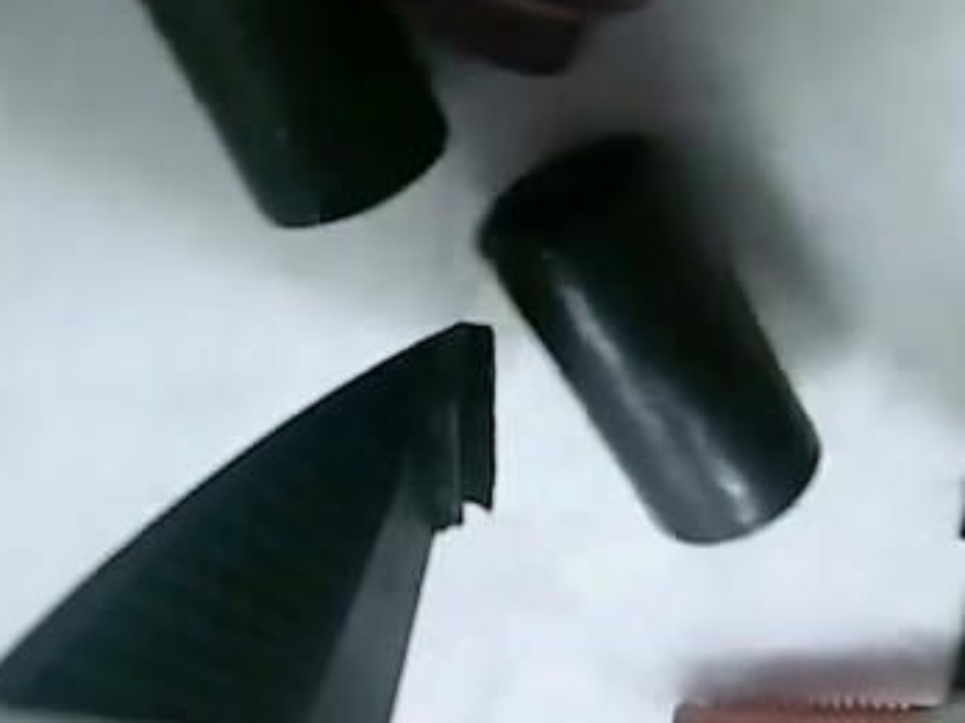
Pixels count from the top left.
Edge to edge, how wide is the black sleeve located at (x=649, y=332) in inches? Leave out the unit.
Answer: 0.7
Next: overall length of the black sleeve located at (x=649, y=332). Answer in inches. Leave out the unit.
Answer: 1.6
